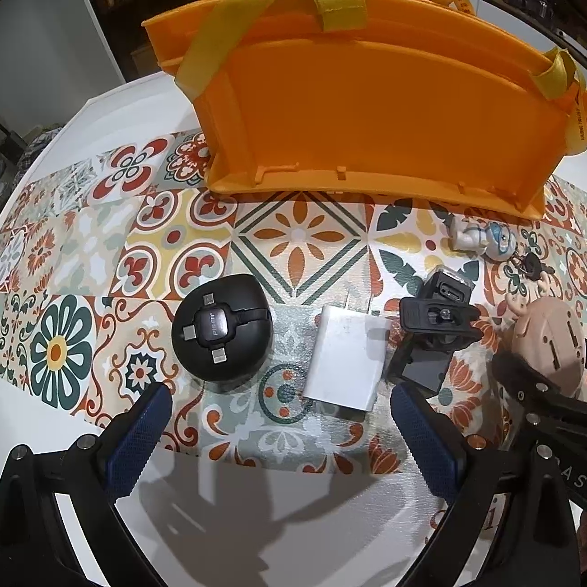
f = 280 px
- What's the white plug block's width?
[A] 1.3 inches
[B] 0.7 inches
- [A] 1.3 inches
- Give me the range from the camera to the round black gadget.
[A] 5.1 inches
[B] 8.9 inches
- [A] 5.1 inches
